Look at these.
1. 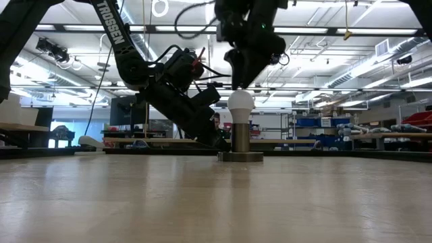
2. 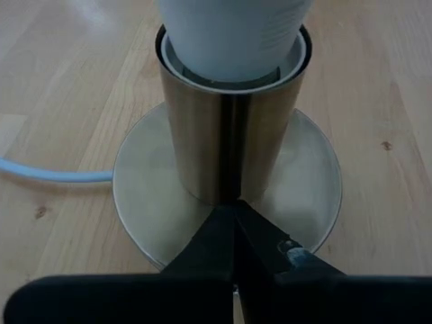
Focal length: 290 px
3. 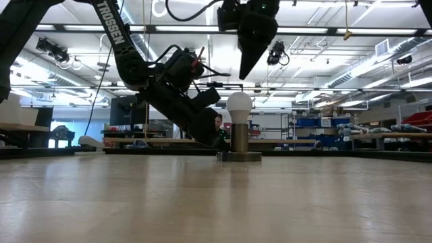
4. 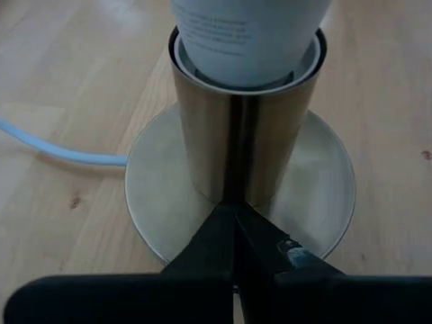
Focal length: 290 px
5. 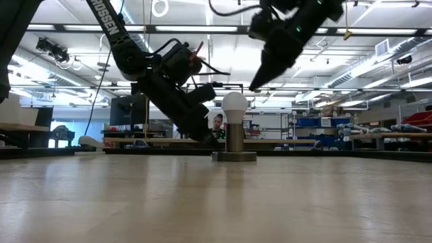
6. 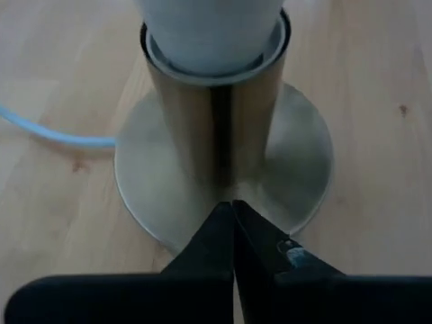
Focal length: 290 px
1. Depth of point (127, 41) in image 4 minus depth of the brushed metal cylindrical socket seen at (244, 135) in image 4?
124 millimeters
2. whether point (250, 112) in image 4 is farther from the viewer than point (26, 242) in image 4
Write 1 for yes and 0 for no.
0
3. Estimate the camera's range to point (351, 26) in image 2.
214 millimeters
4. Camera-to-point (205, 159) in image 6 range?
108 millimeters
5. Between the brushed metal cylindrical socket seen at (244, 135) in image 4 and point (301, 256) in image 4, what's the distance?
36 millimeters
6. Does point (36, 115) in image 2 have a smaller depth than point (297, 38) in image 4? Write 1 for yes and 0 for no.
0
